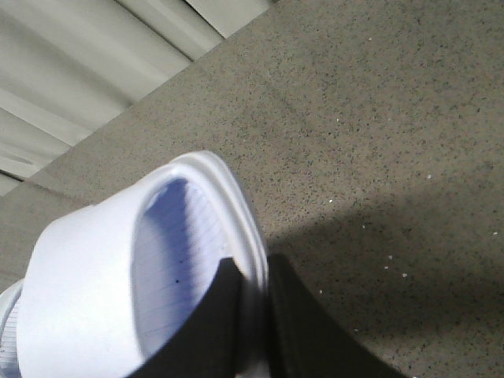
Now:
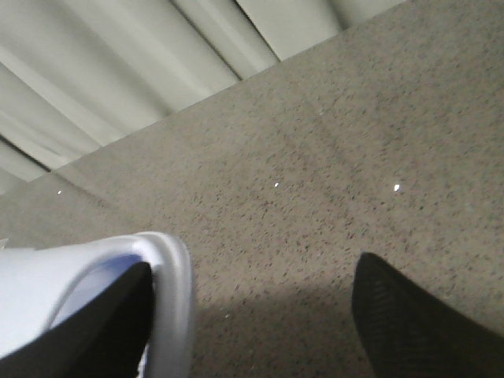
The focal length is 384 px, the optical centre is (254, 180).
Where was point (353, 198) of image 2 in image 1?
[307, 136]
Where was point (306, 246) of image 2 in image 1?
[278, 180]
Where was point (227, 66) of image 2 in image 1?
[178, 50]
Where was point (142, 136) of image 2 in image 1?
[110, 129]
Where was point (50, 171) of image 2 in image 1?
[23, 181]
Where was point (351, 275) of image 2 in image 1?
[315, 190]
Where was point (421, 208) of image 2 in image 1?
[358, 130]
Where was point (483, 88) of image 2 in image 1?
[389, 32]
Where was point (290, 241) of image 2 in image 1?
[265, 179]
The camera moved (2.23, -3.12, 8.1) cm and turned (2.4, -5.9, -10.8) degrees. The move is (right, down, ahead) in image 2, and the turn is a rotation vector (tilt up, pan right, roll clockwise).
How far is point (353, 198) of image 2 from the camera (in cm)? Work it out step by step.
In image 1: (307, 136)
Lens distortion: small
With the camera's turn undone = (307, 136) rotated by (-2.4, 5.9, 10.8) degrees = (354, 166)
Parallax in y = 166 − 198 = -32 px
Pixels from centre = 166 − 180 = -14 px
Depth = (focal length × move down − pixels from centre × move ahead) / parallax = (384 × (-3.12) − (-14) × 8.1) / (-32) = (-1198.08 − (-113.4)) / (-32) = -1084.68 / (-32) = 33.9 cm
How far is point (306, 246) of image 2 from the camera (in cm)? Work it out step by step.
In image 1: (278, 180)
Lens distortion: small
With the camera's turn undone = (278, 180) rotated by (-2.4, 5.9, 10.8) degrees = (316, 204)
Parallax in y = 204 − 246 = -42 px
Pixels from centre = 204 − 180 = 24 px
Depth = (focal length × move down − pixels from centre × move ahead) / parallax = (384 × (-3.12) − 24 × 8.1) / (-42) = (-1198.08 − 194.4) / (-42) = -1392.48 / (-42) = 33.2 cm
